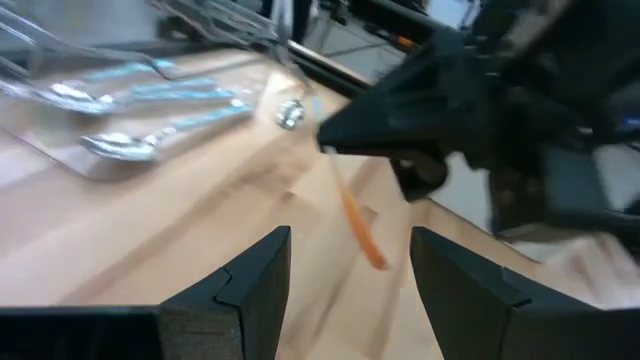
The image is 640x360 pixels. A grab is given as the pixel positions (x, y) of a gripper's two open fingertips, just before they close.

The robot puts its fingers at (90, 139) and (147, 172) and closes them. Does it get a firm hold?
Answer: Yes

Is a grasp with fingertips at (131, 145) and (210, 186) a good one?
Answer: No

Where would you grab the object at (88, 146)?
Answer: [[91, 132], [159, 174]]

